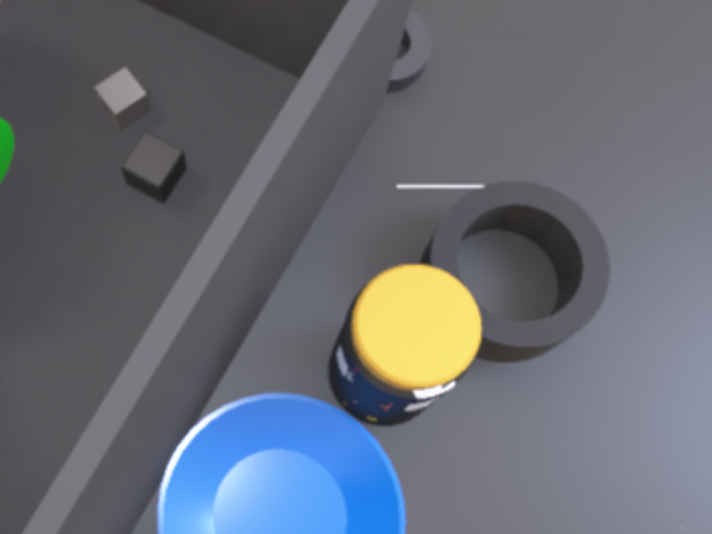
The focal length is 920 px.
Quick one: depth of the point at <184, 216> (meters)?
0.626
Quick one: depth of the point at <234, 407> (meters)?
0.570
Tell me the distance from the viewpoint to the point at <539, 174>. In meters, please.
0.666
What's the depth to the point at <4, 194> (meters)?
0.616
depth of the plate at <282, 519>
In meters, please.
0.572
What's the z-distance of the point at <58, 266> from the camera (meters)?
0.605
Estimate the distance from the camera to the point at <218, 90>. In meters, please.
0.657
